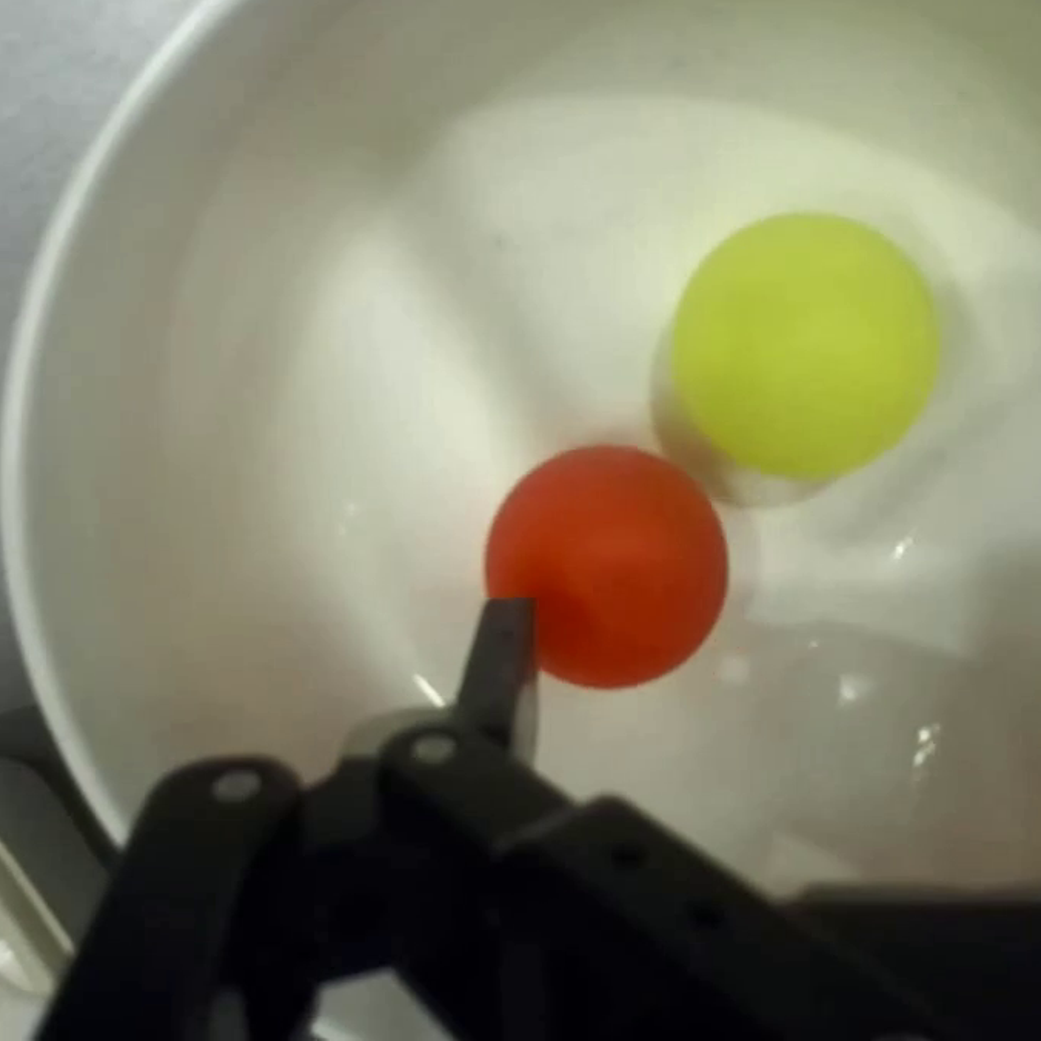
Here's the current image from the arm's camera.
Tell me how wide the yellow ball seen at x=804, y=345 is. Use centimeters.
4.1 centimeters
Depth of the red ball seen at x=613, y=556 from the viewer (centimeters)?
16.2 centimeters
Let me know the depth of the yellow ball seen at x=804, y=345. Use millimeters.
168 millimeters
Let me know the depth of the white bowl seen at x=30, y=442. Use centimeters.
14.7 centimeters
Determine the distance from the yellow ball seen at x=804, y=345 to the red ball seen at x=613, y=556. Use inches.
1.7 inches
